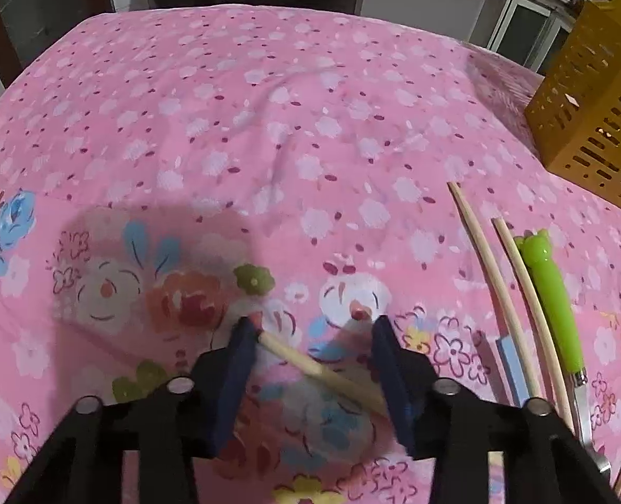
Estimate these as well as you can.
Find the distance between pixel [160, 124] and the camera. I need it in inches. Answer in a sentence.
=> In this image, the depth of pixel [160, 124] is roughly 6.7 in.
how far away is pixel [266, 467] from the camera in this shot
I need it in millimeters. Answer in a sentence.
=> The estimated depth of pixel [266, 467] from the camera is 99 mm.
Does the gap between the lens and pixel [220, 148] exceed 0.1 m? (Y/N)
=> Y.
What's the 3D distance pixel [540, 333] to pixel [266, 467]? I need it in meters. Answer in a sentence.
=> The distance from pixel [540, 333] to pixel [266, 467] is 0.138 m.
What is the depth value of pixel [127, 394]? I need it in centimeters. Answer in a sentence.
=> Looking through the camera, pixel [127, 394] is about 10.4 cm away.
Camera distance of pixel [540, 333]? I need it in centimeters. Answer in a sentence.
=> The distance from the camera to pixel [540, 333] is 12.6 cm.
